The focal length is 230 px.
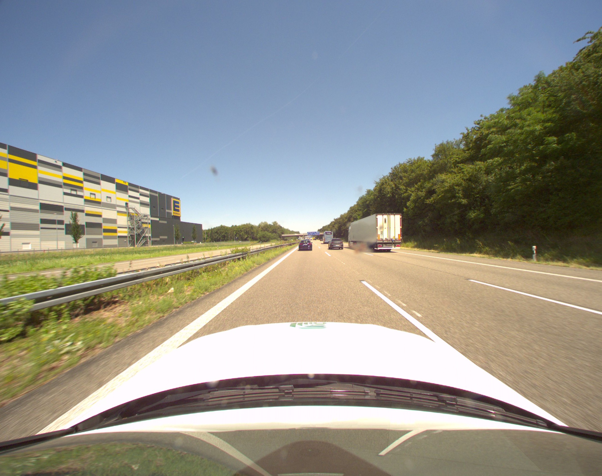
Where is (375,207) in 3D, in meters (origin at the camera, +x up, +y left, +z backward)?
(7.12, -17.51, -56.18)

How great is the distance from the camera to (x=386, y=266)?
11725 millimetres

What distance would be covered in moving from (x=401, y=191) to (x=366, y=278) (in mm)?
38953

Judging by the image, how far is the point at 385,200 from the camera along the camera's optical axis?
4666 centimetres

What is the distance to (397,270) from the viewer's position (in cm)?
1028

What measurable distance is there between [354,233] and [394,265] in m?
22.1

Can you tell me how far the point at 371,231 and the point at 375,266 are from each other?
44.2 ft

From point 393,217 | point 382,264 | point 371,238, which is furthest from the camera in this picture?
point 371,238

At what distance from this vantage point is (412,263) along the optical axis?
513 inches

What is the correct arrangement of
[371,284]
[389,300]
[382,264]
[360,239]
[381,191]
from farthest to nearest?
[381,191] → [360,239] → [382,264] → [371,284] → [389,300]

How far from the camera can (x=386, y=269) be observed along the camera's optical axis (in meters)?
10.8

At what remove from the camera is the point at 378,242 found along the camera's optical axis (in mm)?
22462

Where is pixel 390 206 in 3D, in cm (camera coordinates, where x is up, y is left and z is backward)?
(628, -1797, -4768)

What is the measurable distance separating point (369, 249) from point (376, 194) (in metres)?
37.6

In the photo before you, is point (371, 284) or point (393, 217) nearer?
point (371, 284)

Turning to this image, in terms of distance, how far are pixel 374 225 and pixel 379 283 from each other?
16898 mm

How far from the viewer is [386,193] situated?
46.5m

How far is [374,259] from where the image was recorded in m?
15.7

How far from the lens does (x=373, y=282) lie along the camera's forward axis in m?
7.65

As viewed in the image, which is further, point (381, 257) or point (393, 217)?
point (393, 217)

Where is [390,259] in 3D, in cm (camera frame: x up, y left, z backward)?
(-157, -590, -1561)

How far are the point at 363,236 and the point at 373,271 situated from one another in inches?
734
